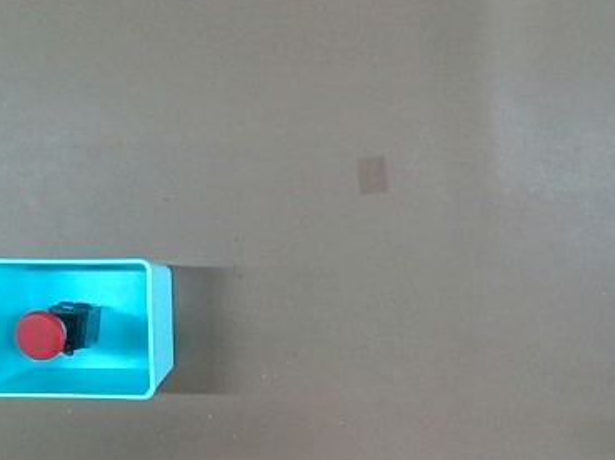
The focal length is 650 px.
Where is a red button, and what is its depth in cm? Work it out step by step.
Location: (42, 332)
Endpoints: (15, 335), (65, 335)
Apparent size = 65 - 15 = 50 px
Real size ≈ 3.9 cm
Distance = focal length · real size / apparent size = 650 · 3.9 / 50 = 50.7 cm
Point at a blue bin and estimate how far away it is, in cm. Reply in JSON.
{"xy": [127, 362], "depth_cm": 56.9}
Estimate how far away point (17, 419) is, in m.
0.58
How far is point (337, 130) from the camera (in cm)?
53.8
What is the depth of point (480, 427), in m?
0.56
